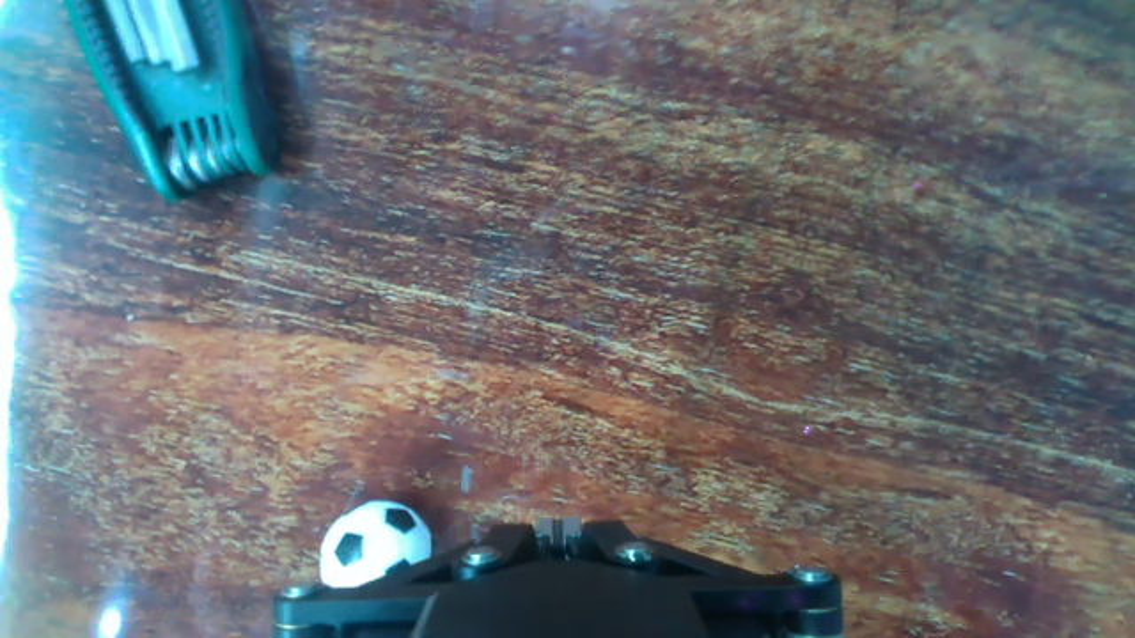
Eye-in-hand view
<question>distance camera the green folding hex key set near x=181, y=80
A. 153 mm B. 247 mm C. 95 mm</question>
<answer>B</answer>
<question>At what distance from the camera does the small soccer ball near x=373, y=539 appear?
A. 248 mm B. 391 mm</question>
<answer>A</answer>
